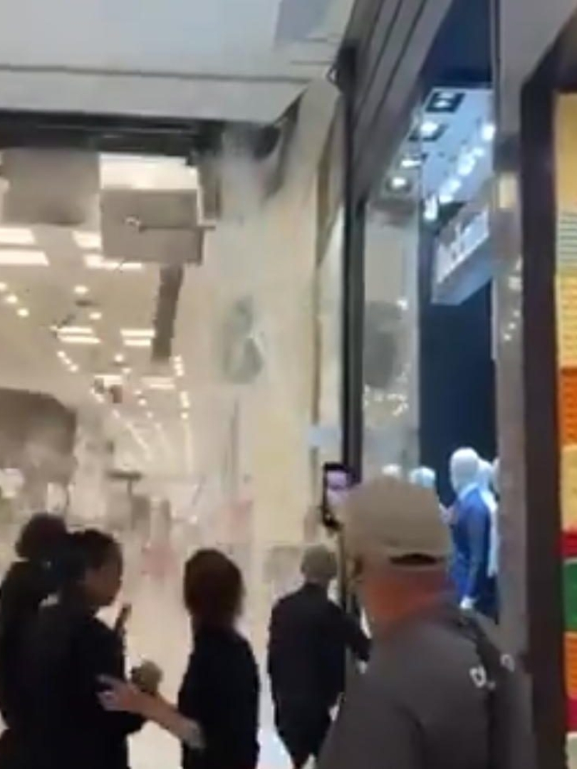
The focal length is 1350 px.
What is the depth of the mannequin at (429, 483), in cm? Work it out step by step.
Edge pixels: (410, 470), (451, 519)
Real span ≈ 26.7 cm
Span in the image = sqrt((451 - 410)^2 + (519 - 470)^2) = 64 px
Depth = focal length * real span / span in the image = 1350 * 26.7 / 64 = 563.2 cm
